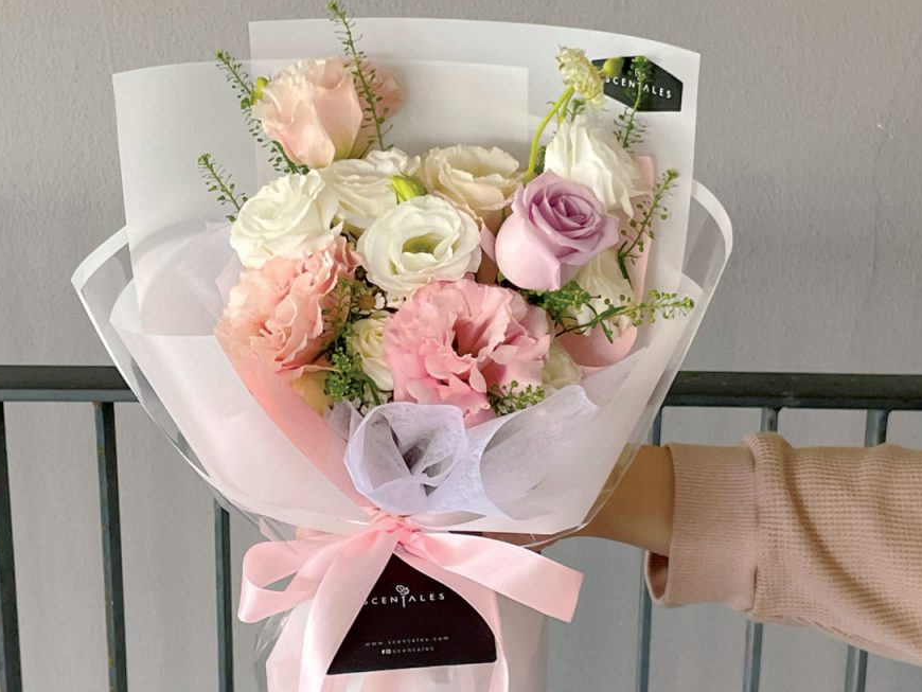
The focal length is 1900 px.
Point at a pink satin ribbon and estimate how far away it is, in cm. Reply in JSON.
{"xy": [331, 621], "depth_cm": 98.3}
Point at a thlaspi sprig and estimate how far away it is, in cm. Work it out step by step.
Location: (604, 311)
Endpoints: (522, 297), (690, 308)
Size in pixels = sqrt((690 - 522)^2 + (308 - 297)^2) = 168 px
True size ≈ 8.4 cm
Depth = focal length * true size / size in pixels = 1900 * 8.4 / 168 = 95.0 cm
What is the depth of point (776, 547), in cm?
104.3
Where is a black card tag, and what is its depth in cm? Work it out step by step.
Location: (412, 625)
Endpoints: (348, 631), (486, 622)
Size in pixels = sqrt((486 - 348)^2 + (631 - 622)^2) = 138 px
True size ≈ 7.3 cm
Depth = focal length * true size / size in pixels = 1900 * 7.3 / 138 = 100.5 cm
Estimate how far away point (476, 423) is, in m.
0.925
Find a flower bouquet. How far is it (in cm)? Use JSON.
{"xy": [407, 390], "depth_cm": 92.2}
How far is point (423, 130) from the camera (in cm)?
97.1
